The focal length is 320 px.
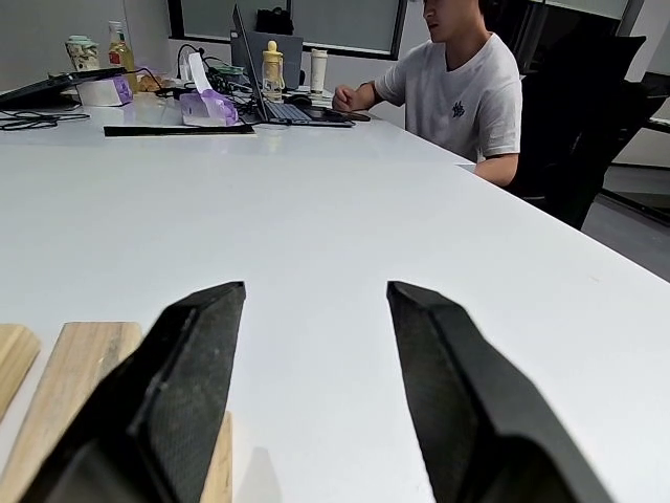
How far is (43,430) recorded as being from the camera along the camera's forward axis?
0.386 feet

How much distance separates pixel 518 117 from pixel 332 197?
0.720 meters

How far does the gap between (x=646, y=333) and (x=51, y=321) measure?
39.2 centimetres

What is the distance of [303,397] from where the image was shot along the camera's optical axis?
6.18 inches

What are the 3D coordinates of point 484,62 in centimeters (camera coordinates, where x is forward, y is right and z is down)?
(84.0, 41.1, -54.6)

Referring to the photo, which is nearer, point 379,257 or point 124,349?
point 124,349

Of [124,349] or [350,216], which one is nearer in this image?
[124,349]

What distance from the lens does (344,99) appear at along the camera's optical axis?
966mm

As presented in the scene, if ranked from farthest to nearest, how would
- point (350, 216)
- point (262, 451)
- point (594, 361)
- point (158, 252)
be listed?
point (350, 216), point (158, 252), point (594, 361), point (262, 451)

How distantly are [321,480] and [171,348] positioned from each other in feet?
0.319

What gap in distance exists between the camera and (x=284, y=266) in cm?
25.8

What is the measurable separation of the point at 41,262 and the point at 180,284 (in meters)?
0.108

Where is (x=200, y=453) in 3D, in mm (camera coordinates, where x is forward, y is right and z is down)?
(69, -28, 40)

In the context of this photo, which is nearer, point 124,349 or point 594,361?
point 124,349

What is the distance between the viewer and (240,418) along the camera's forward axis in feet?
0.478

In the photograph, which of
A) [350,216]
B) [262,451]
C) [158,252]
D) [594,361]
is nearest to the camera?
[262,451]

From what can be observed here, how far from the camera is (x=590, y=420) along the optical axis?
0.532 feet

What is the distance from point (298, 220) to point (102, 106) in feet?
2.464

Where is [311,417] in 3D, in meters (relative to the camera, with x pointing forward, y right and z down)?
(0.148, -0.008, 0.069)

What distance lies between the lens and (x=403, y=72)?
3.317ft

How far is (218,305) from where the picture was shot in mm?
80

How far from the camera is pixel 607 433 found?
0.157 meters

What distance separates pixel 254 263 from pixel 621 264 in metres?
0.347
